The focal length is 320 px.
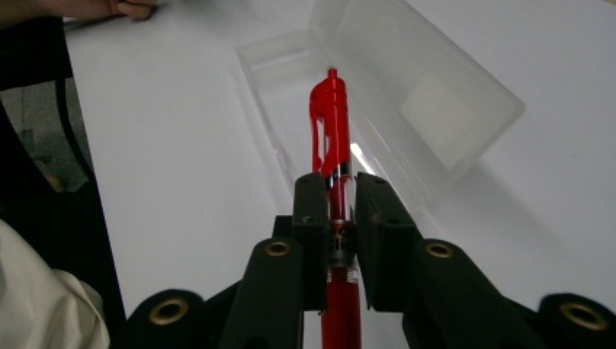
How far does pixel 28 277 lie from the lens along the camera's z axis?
25.9 centimetres

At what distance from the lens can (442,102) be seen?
17.7cm

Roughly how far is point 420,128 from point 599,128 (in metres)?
0.150

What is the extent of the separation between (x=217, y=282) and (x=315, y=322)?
0.062 metres

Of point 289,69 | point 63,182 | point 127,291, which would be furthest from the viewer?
point 63,182

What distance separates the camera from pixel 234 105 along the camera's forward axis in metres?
0.273

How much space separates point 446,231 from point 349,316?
130mm

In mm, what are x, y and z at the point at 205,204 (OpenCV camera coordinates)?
(-70, 20, 218)

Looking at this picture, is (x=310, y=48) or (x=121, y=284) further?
(x=310, y=48)

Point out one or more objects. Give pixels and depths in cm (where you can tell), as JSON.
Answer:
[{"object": "red pen", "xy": [330, 137]}, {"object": "open pencil case", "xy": [378, 93], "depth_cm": 23.3}]

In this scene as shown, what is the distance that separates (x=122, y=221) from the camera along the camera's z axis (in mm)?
215

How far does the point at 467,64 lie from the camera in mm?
161

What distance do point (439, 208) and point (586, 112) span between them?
15.1 cm

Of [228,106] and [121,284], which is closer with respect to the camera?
[121,284]

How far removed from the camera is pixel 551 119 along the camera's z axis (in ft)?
0.783

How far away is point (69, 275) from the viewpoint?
27.7 cm

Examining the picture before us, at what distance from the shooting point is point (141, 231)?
209 mm

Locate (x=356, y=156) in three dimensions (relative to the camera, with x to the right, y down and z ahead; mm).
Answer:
(37, -14, 232)
